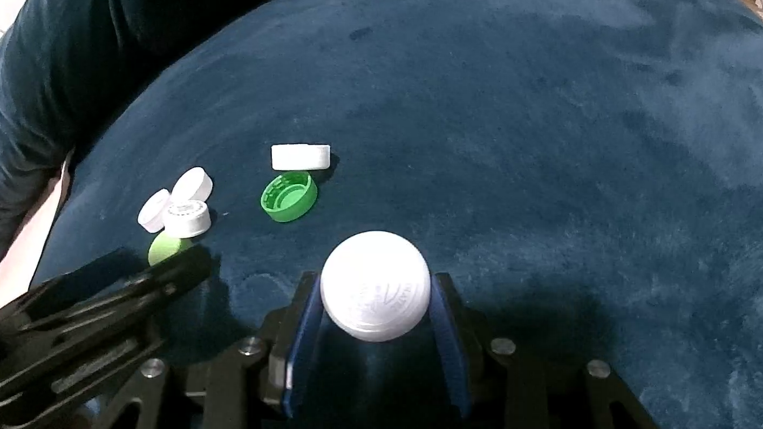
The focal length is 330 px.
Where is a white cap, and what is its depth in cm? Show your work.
Location: (374, 283)
Edge pixels: (320, 286), (430, 286)
Size in the image = 430 - 320 = 110 px
Physical size ≈ 3.8 cm
Depth = focal length · physical size / size in the image = 330 · 3.8 / 110 = 11.4 cm
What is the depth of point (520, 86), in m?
0.170
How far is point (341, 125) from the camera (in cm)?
19.8
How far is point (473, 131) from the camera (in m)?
0.162
